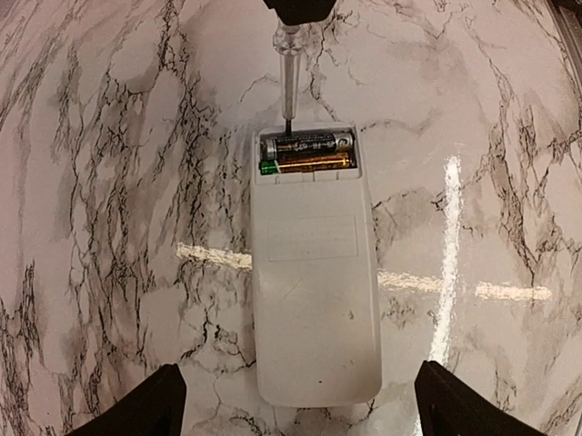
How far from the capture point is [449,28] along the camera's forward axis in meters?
0.166

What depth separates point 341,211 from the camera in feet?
0.434

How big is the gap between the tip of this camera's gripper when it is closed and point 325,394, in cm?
3.2

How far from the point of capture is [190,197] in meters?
0.157

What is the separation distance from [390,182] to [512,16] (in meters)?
0.194

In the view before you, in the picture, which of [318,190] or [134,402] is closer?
[134,402]

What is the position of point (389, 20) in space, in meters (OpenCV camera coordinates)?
(0.063, -0.138, 0.170)

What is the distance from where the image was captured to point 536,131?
0.485ft

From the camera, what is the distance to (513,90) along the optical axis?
0.505 ft

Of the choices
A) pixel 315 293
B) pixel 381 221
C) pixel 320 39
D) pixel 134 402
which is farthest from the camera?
pixel 320 39

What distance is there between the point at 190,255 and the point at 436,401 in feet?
0.422

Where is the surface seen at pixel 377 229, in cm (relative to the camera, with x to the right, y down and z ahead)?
(3.9, 0.2, 14.6)

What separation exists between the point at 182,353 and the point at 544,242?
8.22 inches

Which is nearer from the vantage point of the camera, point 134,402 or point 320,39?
point 134,402

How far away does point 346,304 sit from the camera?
123mm

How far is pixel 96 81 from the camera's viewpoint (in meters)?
0.182

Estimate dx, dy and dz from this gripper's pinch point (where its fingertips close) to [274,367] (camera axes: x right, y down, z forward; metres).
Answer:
(-0.011, 0.008, 0.028)

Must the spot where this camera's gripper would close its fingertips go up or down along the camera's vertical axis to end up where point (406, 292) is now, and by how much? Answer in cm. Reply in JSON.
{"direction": "up", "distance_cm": 2.0}

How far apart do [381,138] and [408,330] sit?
0.099 m

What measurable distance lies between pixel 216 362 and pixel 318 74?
0.168 meters

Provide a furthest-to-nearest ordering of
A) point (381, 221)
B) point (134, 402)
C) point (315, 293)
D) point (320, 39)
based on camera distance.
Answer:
point (320, 39) → point (381, 221) → point (315, 293) → point (134, 402)

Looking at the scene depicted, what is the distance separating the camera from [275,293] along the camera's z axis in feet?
0.416

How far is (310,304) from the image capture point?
0.408ft

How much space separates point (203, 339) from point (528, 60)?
0.920 ft

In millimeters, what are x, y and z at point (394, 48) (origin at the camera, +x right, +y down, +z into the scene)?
(61, -110, 165)

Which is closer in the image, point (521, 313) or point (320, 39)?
point (521, 313)

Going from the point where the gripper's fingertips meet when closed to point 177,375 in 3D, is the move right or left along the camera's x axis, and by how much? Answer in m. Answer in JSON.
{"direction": "left", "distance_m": 0.042}
